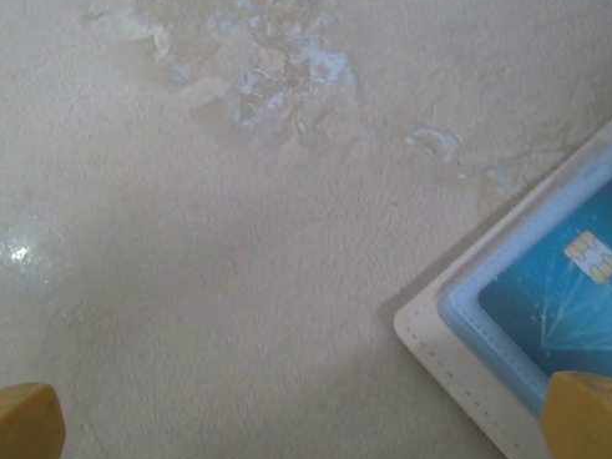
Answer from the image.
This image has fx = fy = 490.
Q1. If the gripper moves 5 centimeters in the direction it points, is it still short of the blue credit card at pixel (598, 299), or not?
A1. No.

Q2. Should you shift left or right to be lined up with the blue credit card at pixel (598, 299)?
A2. Right.

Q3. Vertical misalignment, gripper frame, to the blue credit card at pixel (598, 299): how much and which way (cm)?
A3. Up 0.5 centimeters.

